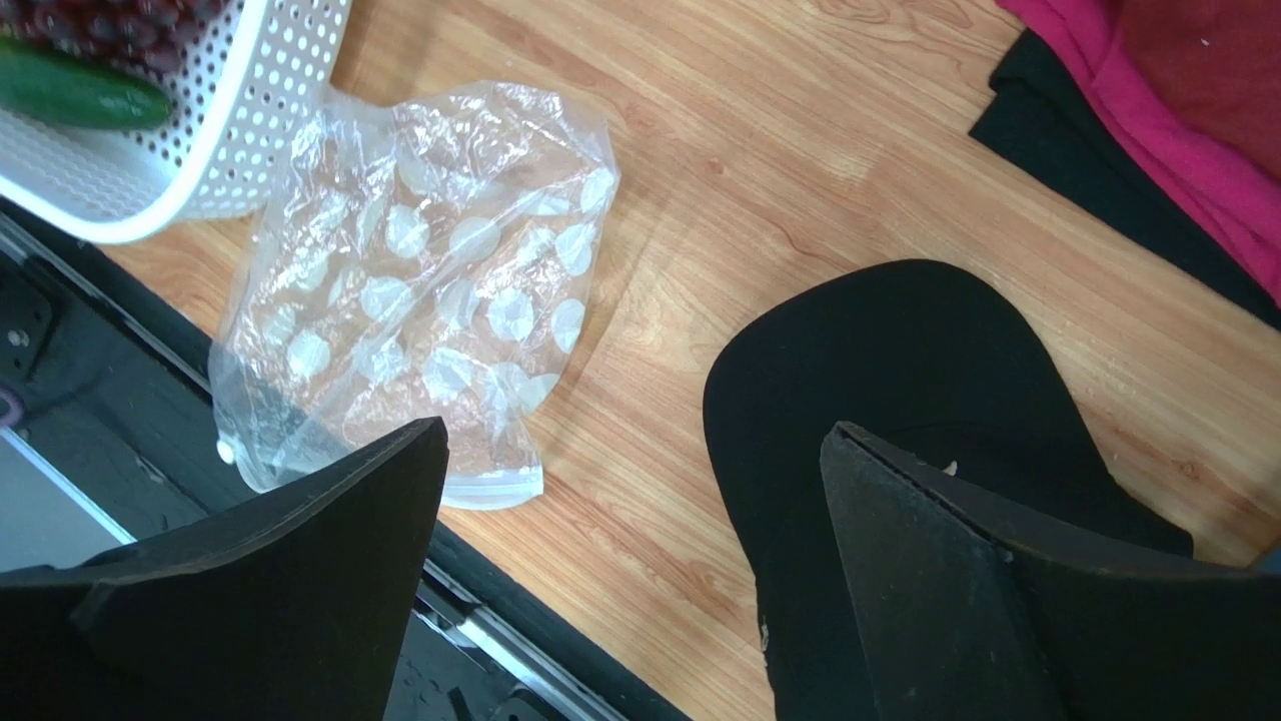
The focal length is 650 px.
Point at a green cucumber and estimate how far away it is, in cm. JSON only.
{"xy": [64, 91], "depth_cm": 39.1}
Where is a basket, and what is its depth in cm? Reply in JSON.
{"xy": [108, 183], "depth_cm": 39.4}
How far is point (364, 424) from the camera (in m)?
0.398
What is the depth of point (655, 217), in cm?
34.9
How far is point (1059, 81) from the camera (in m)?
0.278
